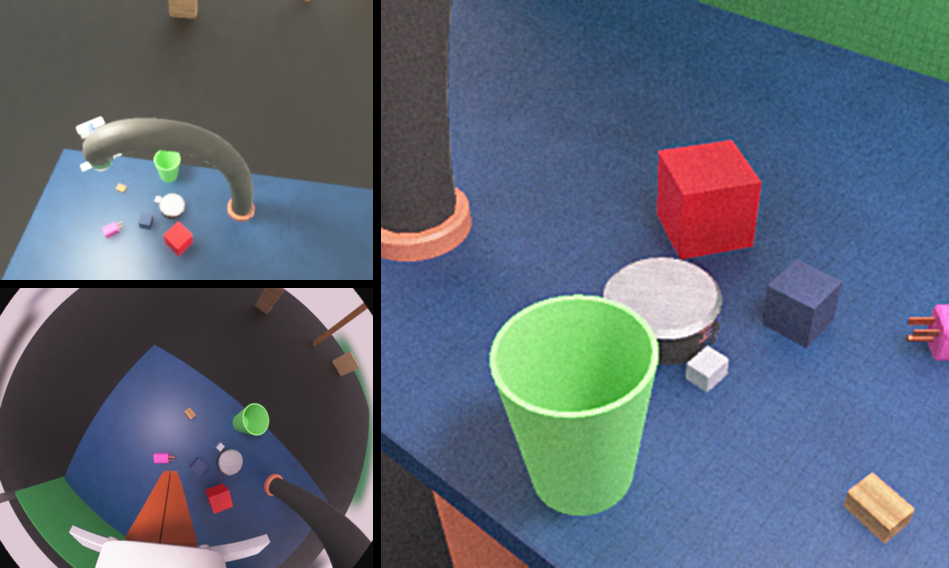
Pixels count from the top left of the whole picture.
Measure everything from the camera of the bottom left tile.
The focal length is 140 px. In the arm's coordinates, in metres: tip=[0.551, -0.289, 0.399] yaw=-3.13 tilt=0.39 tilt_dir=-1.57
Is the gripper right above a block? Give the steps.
Block: pixel (189, 413)
Going straight down, the gripper lands at: (178, 446)
Offset right in the picture ≈ 0.035 m
Offset up in the picture ≈ 0.104 m
Picture right, in the arm's axes = (cos(yaw), sin(yaw)) = (cos(-3.13), sin(-3.13)) = (-1.000, -0.012)
Picture up, in the arm's axes = (-sin(yaw), cos(yaw)) = (0.012, -1.000)
Move = offset right × picture right + offset up × picture up = 0.035 × (-1.000, -0.012) + 0.104 × (0.012, -1.000) = (-0.034, -0.104) m
Goal = tip + move = (0.551, -0.289) + (-0.034, -0.104) = (0.517, -0.393) m
Distance to move = √((-0.034)² + (-0.104)²) = 0.109 m
Lined up (within 0.02 m)? 0.109 ≥ 0.02, so no
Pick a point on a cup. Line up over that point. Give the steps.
Cup: pixel (252, 420)
Going straight down, the gripper lands at: (178, 446)
Offset right in the picture ≈ 0.245 m
Offset up in the picture ≈ 0.084 m
Picture right, in the arm's axes = (cos(yaw), sin(yaw)) = (cos(-3.13), sin(-3.13)) = (-1.000, -0.012)
Picture up, in the arm's axes = (-sin(yaw), cos(yaw)) = (0.012, -1.000)
Move = offset right × picture right + offset up × picture up = 0.245 × (-1.000, -0.012) + 0.084 × (0.012, -1.000) = (-0.244, -0.087) m
Goal = tip + move = (0.551, -0.289) + (-0.244, -0.087) = (0.307, -0.376) m
Distance to move = √((-0.244)² + (-0.087)²) = 0.259 m
Lined up to begin with (within 0.02 m)? 0.259 ≥ 0.02, so no
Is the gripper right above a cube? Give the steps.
Cube: pixel (198, 466)
Going straight down, the gripper lands at: (178, 446)
Offset right in the picture ≈ 0.060 m
Offset up in the picture ≈ -0.057 m
Picture right, in the arm's axes = (cos(yaw), sin(yaw)) = (cos(-3.13), sin(-3.13)) = (-1.000, -0.012)
Picture up, in the arm's axes = (-sin(yaw), cos(yaw)) = (0.012, -1.000)
Move = offset right × picture right + offset up × picture up = 0.060 × (-1.000, -0.012) + (-0.057) × (0.012, -1.000) = (-0.061, 0.056) m
Goal = tip + move = (0.551, -0.289) + (-0.061, 0.056) = (0.490, -0.233) m
Distance to move = √((-0.061)² + 0.056²) = 0.083 m
Lined up (within 0.02 m)? 0.083 ≥ 0.02, so no
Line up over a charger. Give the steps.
Charger: pixel (162, 458)
Going straight down, the gripper lands at: (178, 446)
Offset right in the picture ≈ -0.045 m
Offset up in the picture ≈ -0.032 m
Picture right, in the arm's axes = (cos(yaw), sin(yaw)) = (cos(-3.13), sin(-3.13)) = (-1.000, -0.012)
Picture up, in the arm's axes = (-sin(yaw), cos(yaw)) = (0.012, -1.000)
Move = offset right × picture right + offset up × picture up = -0.045 × (-1.000, -0.012) + (-0.032) × (0.012, -1.000) = (0.045, 0.033) m
Goal = tip + move = (0.551, -0.289) + (0.045, 0.033) = (0.596, -0.256) m
Distance to move = √(0.045² + 0.033²) = 0.056 m
Lined up to begin with (within 0.02 m)? 0.056 ≥ 0.02, so no
